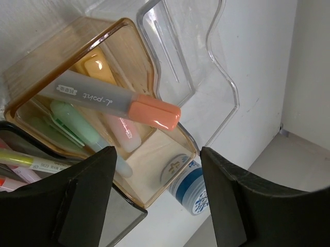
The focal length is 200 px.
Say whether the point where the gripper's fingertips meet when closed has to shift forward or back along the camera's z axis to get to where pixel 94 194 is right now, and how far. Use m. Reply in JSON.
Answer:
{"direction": "back", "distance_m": 0.049}

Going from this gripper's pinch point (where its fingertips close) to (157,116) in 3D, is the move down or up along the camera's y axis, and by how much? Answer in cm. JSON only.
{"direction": "up", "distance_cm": 2.4}

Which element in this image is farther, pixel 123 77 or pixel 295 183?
pixel 295 183

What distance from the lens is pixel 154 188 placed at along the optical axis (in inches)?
12.65

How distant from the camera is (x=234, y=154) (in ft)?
1.572

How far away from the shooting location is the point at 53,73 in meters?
0.096

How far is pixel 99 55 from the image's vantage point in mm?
154

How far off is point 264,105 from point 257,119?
0.120 ft

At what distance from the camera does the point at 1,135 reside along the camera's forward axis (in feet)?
0.463

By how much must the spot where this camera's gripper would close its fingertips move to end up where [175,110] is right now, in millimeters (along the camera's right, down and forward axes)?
(13, -29, 18)

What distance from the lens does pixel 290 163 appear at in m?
0.650

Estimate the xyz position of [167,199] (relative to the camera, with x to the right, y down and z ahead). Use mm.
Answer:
(3, 134, 368)

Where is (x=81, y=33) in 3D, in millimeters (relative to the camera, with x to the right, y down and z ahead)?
(-53, -59, 125)

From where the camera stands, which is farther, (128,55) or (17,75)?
(128,55)

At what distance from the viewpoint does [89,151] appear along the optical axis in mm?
181

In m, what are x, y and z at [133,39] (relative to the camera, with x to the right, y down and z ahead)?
(-0.018, -0.049, 0.114)

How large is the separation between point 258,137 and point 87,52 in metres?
0.524

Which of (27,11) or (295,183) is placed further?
(295,183)

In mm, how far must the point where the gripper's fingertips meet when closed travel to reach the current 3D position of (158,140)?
122

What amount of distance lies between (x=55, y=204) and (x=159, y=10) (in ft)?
0.599

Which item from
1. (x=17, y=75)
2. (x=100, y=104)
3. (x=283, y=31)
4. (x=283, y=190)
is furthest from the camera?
(x=283, y=31)

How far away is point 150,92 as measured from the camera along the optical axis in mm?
166

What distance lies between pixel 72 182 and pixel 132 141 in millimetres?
144

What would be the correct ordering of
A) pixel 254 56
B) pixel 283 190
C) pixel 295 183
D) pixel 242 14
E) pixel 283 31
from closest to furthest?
pixel 283 190 → pixel 242 14 → pixel 254 56 → pixel 283 31 → pixel 295 183

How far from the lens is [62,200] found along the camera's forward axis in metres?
0.071

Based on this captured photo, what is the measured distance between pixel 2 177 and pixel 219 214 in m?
0.159

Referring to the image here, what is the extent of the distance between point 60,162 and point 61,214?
11.9cm
